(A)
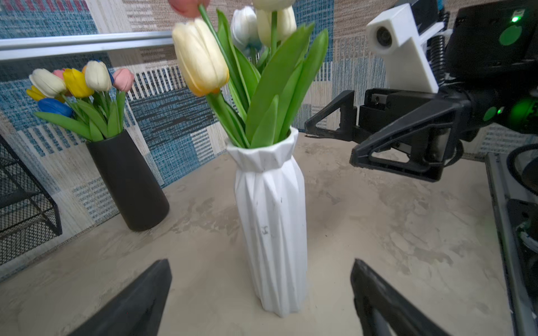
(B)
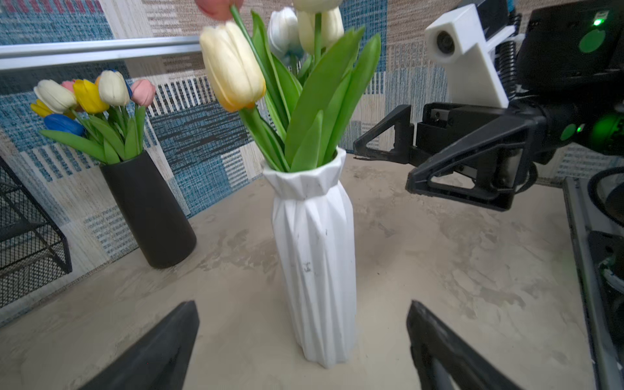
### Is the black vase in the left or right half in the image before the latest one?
Left

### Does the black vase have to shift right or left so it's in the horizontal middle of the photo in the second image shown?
Right

